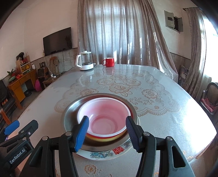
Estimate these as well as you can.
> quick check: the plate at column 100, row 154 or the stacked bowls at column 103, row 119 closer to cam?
the plate
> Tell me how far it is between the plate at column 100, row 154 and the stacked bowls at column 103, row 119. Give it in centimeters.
approx. 10.2 cm
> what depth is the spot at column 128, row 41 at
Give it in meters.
approx. 1.520 m
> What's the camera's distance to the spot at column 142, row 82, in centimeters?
approx. 48.3 cm
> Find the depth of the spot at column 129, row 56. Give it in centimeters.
approx. 171.2 cm
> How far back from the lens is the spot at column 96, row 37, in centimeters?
approx. 152.7 cm
